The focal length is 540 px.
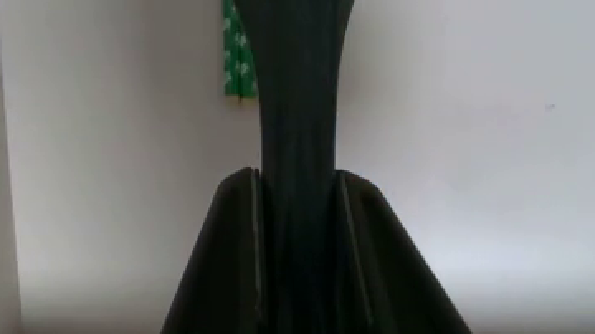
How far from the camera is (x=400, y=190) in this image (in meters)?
0.24

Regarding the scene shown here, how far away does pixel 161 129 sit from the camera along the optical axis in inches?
9.70

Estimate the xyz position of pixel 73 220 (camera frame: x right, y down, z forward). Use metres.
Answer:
(-0.106, 0.025, 0.247)

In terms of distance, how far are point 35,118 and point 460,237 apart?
0.20 metres

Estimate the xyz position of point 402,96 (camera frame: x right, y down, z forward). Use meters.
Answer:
(0.045, -0.030, 0.241)

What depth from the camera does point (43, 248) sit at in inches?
9.79

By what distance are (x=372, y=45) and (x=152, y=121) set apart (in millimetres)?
104

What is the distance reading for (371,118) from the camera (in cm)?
24.2

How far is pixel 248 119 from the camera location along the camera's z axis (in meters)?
0.24

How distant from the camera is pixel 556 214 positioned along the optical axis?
0.796 ft

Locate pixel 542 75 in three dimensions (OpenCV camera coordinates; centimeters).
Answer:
(10.3, -3.8, 23.8)

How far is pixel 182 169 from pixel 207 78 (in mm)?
43

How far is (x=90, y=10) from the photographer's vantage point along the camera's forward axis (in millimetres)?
241

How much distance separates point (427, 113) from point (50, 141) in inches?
6.75

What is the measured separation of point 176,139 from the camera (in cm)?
24.7

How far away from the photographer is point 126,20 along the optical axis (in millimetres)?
242

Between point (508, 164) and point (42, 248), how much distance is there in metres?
0.22

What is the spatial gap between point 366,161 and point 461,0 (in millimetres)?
78
